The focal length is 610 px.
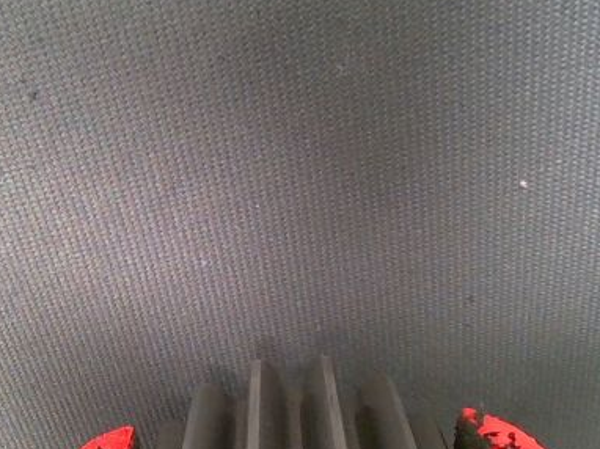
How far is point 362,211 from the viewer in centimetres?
9.4

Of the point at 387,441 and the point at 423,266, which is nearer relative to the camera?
the point at 387,441

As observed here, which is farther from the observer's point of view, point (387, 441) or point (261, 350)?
point (261, 350)

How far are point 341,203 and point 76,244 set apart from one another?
0.041m

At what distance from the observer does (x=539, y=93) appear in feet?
0.293

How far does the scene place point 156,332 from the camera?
98 millimetres

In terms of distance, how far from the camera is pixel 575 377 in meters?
0.109

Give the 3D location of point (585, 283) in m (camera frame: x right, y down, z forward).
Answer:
(0.046, 0.010, 0.102)

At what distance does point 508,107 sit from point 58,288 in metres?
0.073

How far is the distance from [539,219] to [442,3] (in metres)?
0.036

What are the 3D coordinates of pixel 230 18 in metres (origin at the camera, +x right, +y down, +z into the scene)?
(-0.009, -0.027, 0.080)

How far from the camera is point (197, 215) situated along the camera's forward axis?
90mm

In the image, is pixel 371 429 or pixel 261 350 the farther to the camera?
pixel 261 350

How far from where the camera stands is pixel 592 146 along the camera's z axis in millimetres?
93

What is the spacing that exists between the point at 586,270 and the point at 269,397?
0.184 feet

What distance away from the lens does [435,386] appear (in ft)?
0.350

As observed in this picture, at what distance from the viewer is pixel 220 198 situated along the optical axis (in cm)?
9.0

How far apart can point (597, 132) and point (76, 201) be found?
0.077 metres

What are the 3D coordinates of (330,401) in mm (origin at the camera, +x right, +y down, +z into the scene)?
(4, 24, 80)

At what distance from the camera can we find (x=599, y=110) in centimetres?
9.1

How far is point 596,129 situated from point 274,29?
49 millimetres
